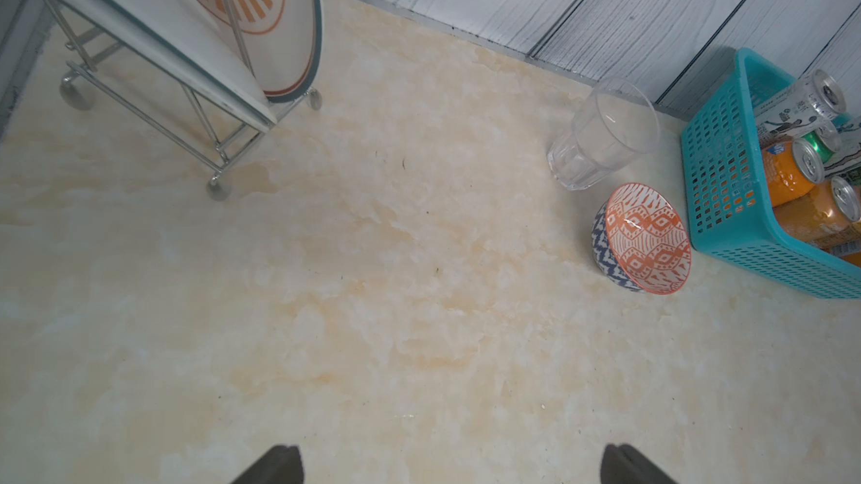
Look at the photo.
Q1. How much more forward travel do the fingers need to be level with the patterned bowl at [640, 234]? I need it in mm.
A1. 285 mm

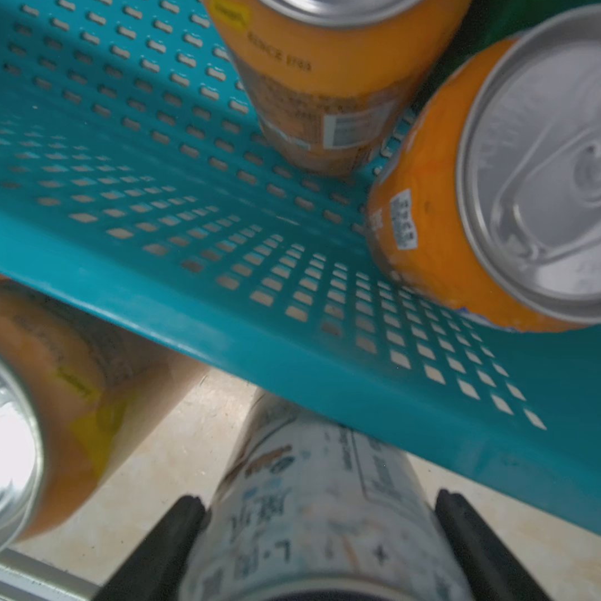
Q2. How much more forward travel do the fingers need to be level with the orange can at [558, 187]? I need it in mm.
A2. 9 mm

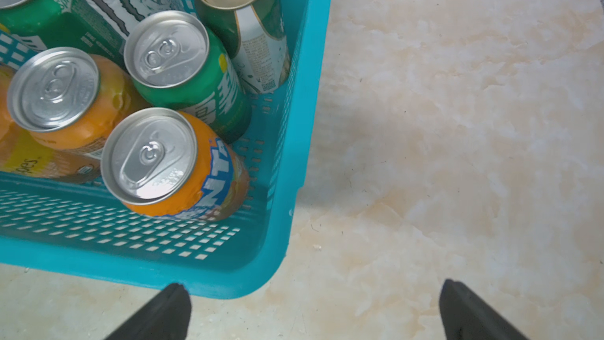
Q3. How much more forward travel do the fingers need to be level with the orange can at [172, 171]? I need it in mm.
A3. 62 mm

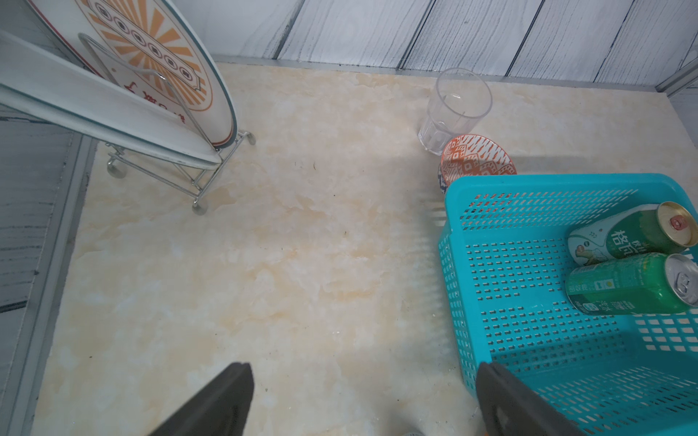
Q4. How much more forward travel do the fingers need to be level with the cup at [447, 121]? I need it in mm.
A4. 300 mm

